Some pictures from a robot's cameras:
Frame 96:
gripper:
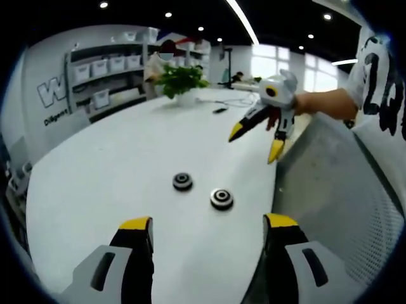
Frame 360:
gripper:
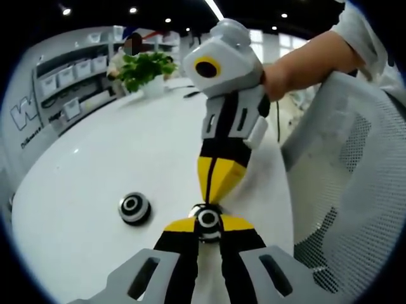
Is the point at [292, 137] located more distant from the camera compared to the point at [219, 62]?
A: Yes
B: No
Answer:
A
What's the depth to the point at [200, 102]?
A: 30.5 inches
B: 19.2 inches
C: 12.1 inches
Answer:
B
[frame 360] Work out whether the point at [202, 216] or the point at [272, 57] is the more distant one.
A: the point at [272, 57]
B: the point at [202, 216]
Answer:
A
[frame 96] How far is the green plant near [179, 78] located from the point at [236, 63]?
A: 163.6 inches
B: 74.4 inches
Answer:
A
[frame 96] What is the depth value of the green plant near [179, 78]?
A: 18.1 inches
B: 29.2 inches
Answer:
B
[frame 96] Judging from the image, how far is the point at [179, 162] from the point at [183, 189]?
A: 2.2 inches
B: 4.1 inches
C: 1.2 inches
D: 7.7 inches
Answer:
B
